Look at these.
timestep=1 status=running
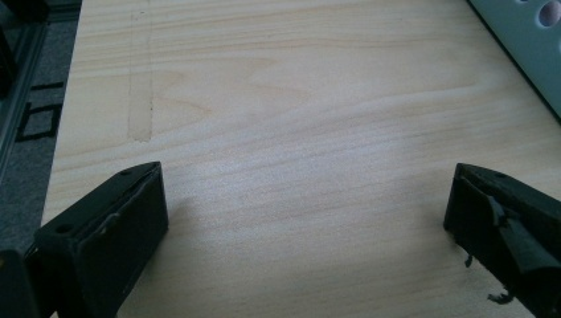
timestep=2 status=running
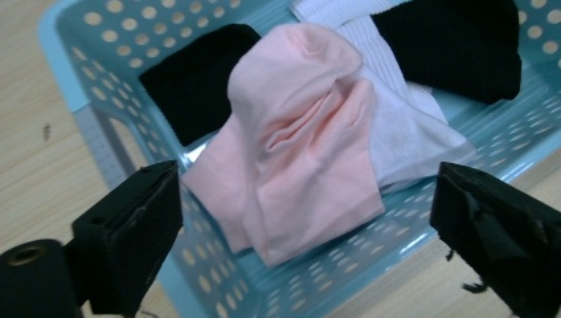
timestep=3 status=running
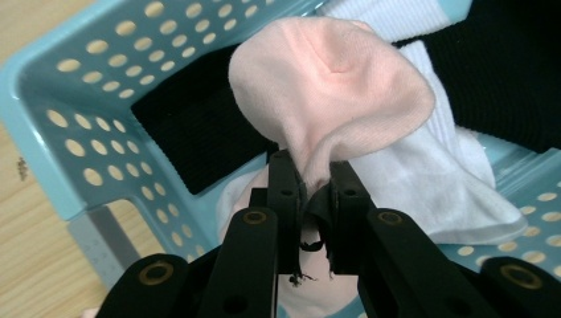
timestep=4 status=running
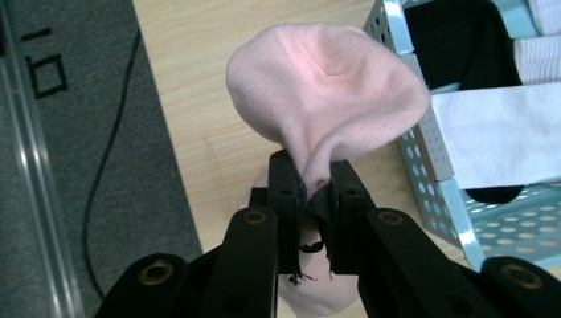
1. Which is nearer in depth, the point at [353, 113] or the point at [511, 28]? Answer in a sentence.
The point at [353, 113] is in front.
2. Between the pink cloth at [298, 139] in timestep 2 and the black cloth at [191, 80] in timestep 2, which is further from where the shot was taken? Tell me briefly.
Probably the black cloth.
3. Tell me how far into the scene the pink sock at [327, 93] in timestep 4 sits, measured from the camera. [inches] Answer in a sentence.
It's 3.9 inches away.
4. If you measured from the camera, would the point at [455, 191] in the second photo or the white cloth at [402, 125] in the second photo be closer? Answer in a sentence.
That would be the point at [455, 191] in the second photo.
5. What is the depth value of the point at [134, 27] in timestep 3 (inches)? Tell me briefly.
5.1 inches, roughly.
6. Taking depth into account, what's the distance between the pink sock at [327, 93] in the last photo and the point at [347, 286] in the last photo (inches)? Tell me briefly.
About 2.9 inches apart.
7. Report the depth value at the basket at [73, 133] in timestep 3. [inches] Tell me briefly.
Depth: 5.2 inches.
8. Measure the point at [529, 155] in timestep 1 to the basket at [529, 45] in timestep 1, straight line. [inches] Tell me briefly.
approx 1.8 inches
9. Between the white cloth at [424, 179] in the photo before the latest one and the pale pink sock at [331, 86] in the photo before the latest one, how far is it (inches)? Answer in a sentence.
My estimate is 3.9 inches.
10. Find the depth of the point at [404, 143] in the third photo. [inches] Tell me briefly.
6.3 inches from the camera.
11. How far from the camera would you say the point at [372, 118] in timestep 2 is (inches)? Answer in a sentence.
The camera is 7.6 inches from the point at [372, 118] in timestep 2.
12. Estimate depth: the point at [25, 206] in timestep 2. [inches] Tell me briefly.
Looks like 8.8 inches.
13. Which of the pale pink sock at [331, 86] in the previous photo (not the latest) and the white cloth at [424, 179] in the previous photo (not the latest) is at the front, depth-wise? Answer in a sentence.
The pale pink sock is nearer the lens.
